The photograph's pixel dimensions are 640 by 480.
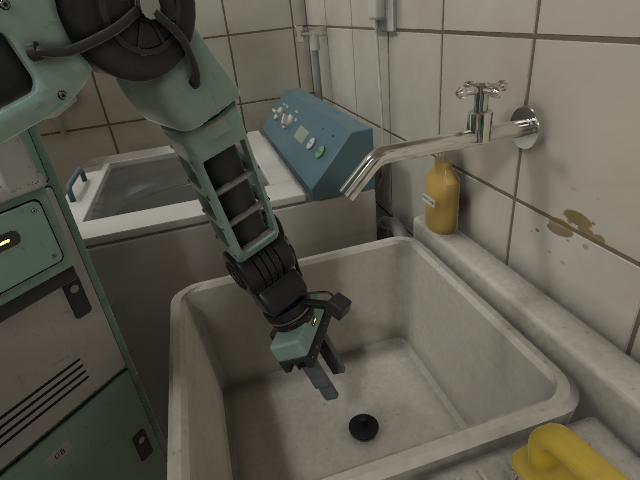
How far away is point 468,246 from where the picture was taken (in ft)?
2.25

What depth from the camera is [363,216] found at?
2.983 feet

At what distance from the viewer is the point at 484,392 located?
2.023 feet

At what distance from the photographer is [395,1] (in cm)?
77.7

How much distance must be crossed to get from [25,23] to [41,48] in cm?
1.5

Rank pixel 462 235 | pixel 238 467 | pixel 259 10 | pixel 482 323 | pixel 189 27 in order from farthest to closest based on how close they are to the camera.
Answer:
pixel 259 10 → pixel 462 235 → pixel 238 467 → pixel 482 323 → pixel 189 27

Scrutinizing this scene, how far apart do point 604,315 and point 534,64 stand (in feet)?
0.97

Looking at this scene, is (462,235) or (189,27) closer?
(189,27)

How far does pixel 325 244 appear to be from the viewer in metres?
0.91

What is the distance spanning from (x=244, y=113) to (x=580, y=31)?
111.3cm

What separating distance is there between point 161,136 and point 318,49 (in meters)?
0.56

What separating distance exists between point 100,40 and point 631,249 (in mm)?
495

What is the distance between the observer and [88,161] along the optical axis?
121.6cm

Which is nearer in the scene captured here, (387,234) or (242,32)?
(387,234)

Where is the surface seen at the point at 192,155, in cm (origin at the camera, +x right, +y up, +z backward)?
(-12.0, 7.9, -40.9)

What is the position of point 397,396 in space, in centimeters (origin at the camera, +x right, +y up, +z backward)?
(13.3, -26.8, -74.6)

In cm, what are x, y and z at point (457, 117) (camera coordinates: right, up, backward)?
(21.3, 19.0, -67.5)

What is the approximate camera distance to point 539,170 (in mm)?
532

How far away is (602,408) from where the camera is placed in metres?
0.45

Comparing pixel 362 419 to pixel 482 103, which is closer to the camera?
pixel 482 103

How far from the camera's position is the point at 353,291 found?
799mm

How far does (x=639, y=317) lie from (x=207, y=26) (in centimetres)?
126.7

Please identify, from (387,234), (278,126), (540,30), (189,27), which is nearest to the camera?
(189,27)
